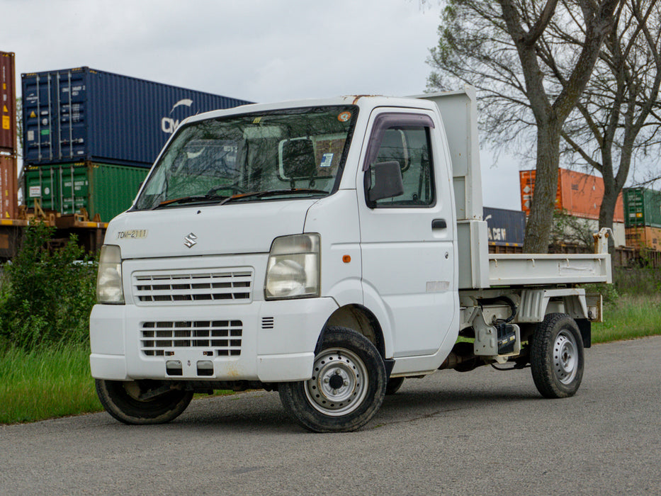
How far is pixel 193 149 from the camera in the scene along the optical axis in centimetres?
757

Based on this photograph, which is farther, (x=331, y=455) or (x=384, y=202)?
(x=384, y=202)

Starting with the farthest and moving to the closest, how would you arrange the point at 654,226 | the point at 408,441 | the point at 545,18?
the point at 654,226 > the point at 545,18 > the point at 408,441

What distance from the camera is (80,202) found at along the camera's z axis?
2437cm

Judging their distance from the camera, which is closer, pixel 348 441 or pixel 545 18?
pixel 348 441

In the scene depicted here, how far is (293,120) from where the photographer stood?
736 cm

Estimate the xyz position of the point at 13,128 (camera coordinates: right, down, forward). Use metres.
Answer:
(-7.14, -2.69, 21.55)

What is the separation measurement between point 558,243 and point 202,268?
976 inches

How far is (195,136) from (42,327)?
5.06 meters

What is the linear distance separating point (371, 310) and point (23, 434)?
2.71 metres

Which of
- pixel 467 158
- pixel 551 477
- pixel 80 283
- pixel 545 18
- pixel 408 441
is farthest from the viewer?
pixel 545 18

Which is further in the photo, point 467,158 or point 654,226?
point 654,226

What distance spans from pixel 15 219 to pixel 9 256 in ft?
4.12

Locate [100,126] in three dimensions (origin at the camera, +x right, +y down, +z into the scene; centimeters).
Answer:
(-600, -317, 2506)

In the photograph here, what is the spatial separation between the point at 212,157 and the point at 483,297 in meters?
2.77

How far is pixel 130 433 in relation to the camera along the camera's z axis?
7.04 m

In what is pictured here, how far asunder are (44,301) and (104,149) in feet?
45.2

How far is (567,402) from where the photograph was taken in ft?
27.9

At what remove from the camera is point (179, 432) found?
278 inches

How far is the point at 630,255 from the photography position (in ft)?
132

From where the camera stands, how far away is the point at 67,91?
2493 centimetres

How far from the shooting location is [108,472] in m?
5.43

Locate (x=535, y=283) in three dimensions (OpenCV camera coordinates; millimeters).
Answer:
(1873, 326, 8812)
